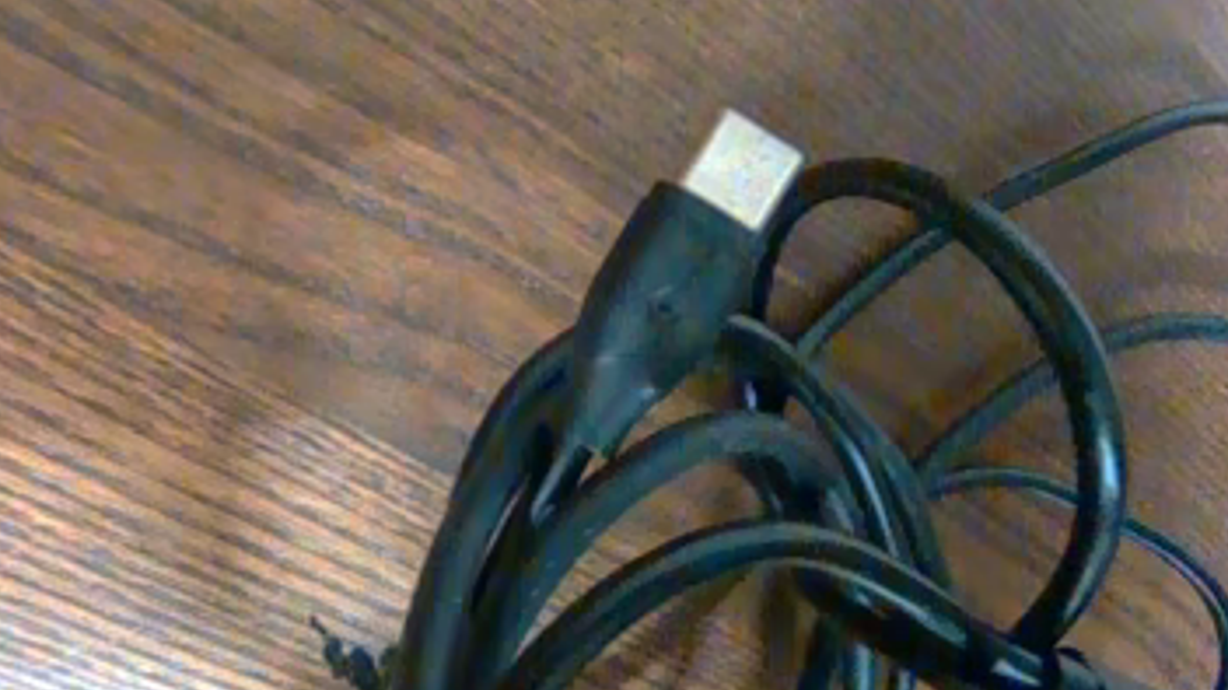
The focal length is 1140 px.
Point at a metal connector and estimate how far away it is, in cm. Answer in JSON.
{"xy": [746, 166], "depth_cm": 8.9}
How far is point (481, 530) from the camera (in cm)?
8.8
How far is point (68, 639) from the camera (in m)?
0.110
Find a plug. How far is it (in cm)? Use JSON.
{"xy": [666, 292], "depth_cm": 8.7}
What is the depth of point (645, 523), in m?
0.136
